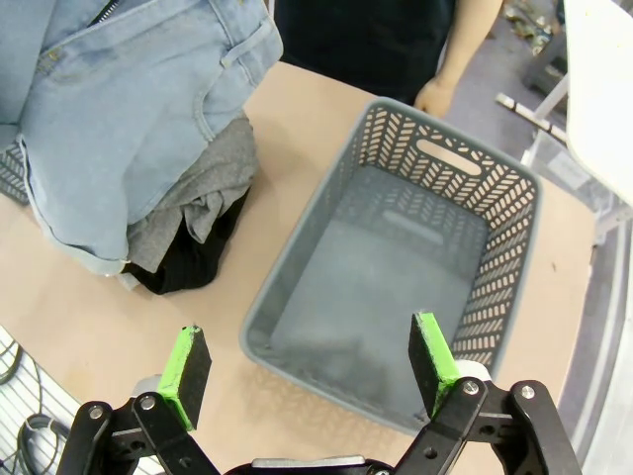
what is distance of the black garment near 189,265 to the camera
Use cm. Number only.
39.4
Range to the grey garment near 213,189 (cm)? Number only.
36.3
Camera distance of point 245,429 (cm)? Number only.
37.4
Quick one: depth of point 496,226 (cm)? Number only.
43.1
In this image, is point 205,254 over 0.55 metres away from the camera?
no
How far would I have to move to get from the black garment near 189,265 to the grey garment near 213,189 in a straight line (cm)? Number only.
9.5
